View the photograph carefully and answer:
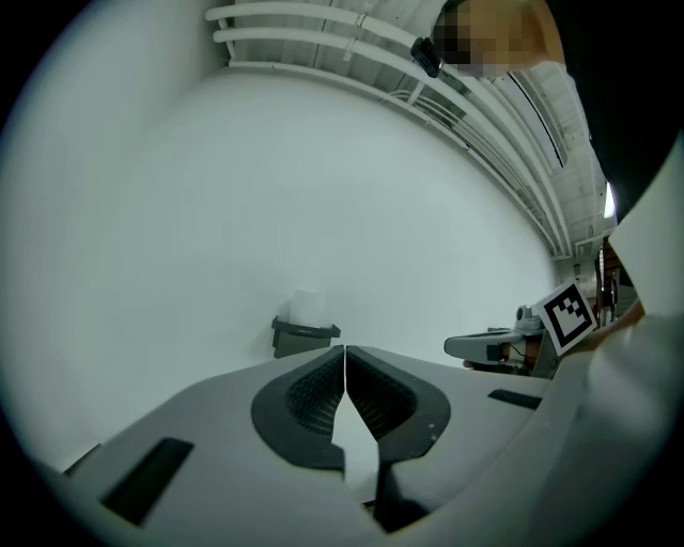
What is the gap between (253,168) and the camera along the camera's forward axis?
49.6 cm

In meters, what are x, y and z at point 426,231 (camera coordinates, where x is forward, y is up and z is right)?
(0.695, 0.186, 0.391)

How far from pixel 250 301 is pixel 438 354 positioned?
773 mm

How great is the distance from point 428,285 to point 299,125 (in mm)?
938

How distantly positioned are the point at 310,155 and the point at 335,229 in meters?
0.349

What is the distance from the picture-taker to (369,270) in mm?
568

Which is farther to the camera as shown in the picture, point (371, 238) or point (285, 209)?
point (371, 238)

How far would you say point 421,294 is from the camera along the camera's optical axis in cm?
62.5

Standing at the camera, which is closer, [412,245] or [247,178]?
[247,178]

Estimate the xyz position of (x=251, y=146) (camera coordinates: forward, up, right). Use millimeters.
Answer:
(504, 501, -369)

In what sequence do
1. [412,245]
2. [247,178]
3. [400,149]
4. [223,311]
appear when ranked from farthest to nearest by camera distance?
[400,149]
[412,245]
[247,178]
[223,311]

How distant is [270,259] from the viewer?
1.546 feet

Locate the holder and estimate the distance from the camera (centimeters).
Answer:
(305, 337), 37.9 centimeters

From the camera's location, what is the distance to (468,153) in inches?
42.27

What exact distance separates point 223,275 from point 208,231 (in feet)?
0.512

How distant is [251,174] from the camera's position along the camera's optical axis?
49.0cm

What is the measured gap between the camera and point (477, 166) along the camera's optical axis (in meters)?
1.116

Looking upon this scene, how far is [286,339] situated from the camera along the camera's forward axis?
0.366m
